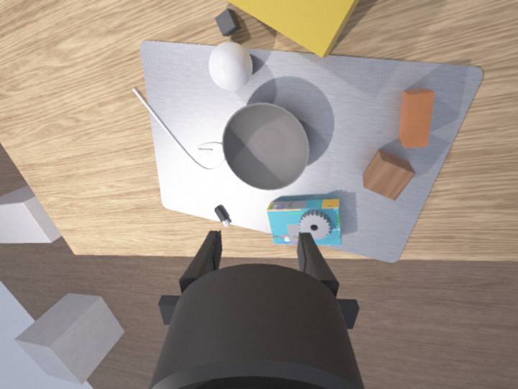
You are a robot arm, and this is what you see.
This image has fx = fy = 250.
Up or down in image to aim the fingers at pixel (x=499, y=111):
Up
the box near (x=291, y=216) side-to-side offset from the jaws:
Right 5.8 cm
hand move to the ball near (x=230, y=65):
Left 4.5 cm / up 8.8 cm / forward 27.3 cm
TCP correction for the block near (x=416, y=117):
Right 20.8 cm / up 2.9 cm
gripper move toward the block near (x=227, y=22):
Left 5.1 cm / up 14.2 cm / forward 31.9 cm
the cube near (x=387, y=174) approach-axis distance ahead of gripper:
21.6 cm
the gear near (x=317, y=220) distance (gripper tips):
30.2 cm
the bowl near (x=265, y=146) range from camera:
46.6 cm
